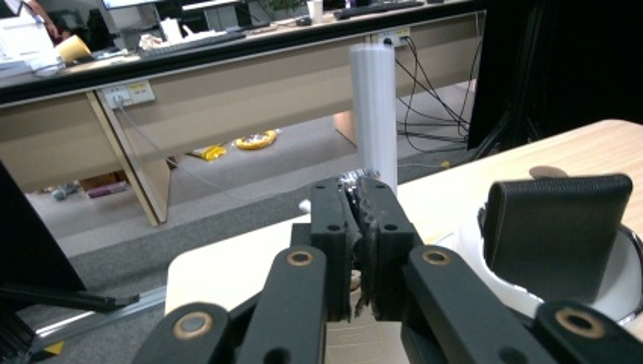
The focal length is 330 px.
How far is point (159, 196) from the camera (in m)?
1.489
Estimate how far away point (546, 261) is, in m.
0.255
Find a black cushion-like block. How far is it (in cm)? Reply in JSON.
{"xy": [557, 227], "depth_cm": 24.4}
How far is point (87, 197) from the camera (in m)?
1.709
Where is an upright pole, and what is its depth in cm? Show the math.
Location: (373, 114)
Edge pixels: (356, 120), (395, 117)
Span in the image = sqrt((395 - 356)^2 + (120 - 117)^2) = 39 px
Actual span: about 1.9 cm
Depth = focal length * actual span / span in the image = 330 * 1.9 / 39 = 16.1 cm
